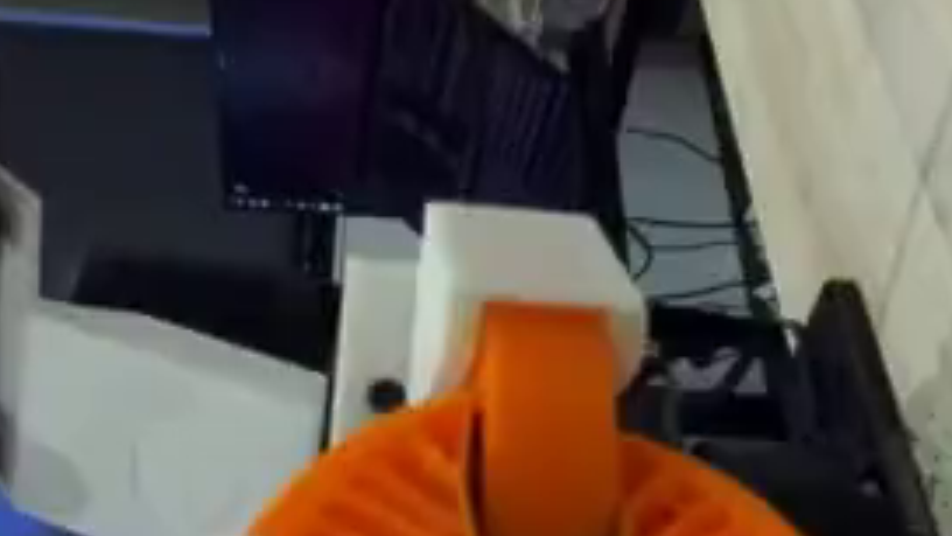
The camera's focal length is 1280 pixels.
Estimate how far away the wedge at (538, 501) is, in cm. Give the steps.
Real size ≈ 1.9 cm
Opposite edges: (478, 505), (621, 496)
Size in the image = sqrt((621 - 478)^2 + (505 - 496)^2) = 143 px
Depth = focal length * real size / size in the image = 1280 * 1.9 / 143 = 17.0 cm
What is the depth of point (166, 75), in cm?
336.4
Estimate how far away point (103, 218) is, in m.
3.02
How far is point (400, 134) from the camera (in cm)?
117.3
